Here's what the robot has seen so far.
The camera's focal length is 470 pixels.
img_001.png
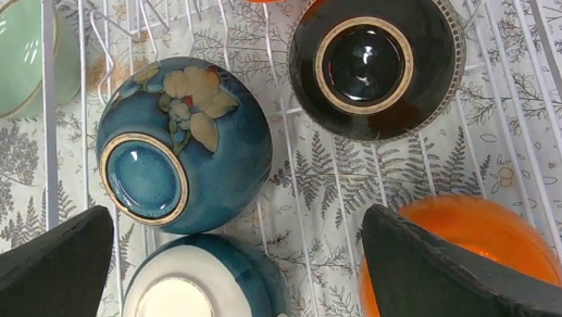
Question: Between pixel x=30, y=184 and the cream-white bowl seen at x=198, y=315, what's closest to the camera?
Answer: cream-white bowl seen at x=198, y=315

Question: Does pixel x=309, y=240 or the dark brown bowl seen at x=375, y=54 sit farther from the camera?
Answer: pixel x=309, y=240

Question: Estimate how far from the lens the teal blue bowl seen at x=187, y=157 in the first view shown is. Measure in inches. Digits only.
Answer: 10.5

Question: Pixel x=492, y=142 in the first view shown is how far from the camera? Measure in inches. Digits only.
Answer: 13.3

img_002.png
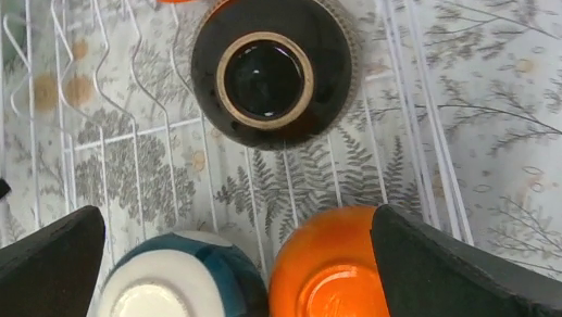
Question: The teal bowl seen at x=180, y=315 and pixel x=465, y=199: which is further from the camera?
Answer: pixel x=465, y=199

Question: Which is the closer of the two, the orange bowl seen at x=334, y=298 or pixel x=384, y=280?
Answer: pixel x=384, y=280

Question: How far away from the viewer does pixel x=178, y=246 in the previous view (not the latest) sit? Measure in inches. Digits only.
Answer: 12.1

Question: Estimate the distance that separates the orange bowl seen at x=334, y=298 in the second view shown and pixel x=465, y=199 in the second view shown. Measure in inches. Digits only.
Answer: 4.9

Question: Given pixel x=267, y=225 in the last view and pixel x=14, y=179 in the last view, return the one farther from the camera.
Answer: pixel x=14, y=179 in the last view

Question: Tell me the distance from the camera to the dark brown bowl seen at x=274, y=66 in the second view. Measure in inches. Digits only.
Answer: 10.1

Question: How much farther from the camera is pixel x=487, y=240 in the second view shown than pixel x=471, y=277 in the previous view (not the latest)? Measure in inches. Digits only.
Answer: 9.0

